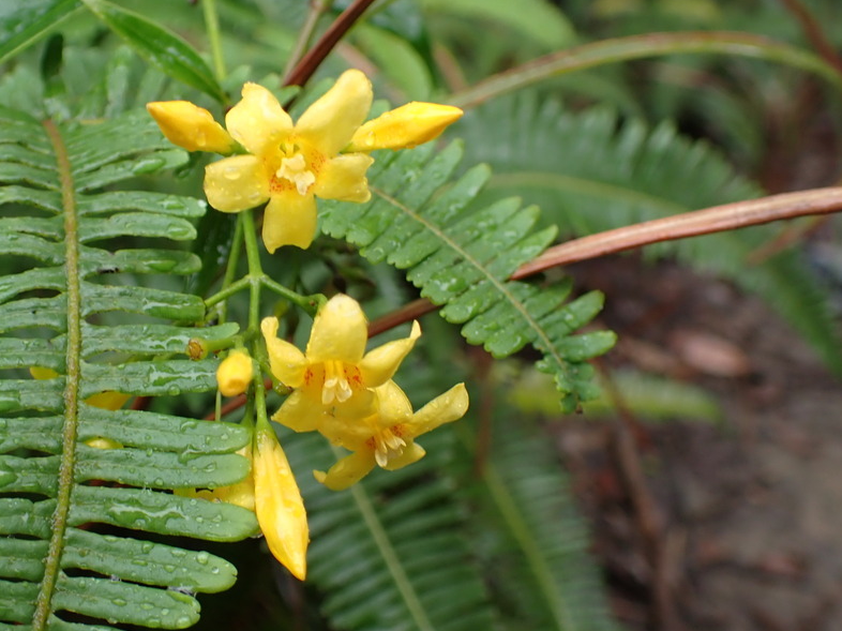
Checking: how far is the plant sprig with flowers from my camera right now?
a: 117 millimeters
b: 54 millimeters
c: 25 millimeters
a: 117 millimeters
